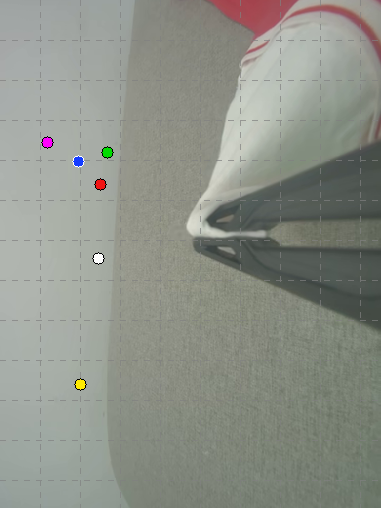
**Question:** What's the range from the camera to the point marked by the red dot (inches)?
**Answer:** 23.2 inches

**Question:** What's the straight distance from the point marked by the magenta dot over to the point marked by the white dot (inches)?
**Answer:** 10.8 inches

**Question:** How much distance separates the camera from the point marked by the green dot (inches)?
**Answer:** 23.4 inches

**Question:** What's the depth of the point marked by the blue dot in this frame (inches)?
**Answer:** 21.9 inches

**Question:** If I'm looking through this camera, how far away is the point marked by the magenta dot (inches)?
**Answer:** 20.3 inches

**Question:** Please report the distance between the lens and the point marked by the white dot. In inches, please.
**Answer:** 23.4 inches

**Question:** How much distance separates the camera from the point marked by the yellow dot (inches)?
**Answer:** 23.1 inches

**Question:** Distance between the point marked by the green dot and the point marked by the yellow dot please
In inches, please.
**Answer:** 20.9 inches

